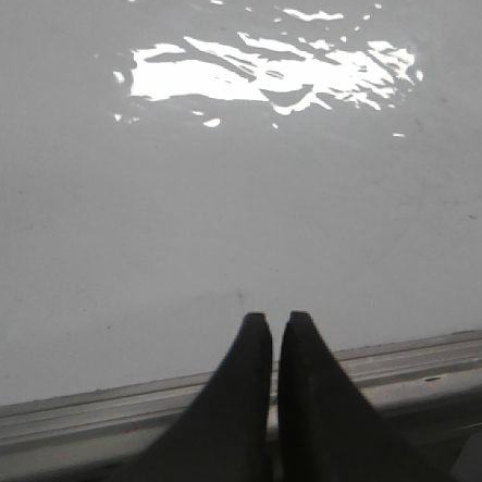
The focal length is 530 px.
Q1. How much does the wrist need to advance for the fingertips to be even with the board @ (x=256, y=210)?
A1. 3.0 in

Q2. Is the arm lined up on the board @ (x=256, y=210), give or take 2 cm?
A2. yes

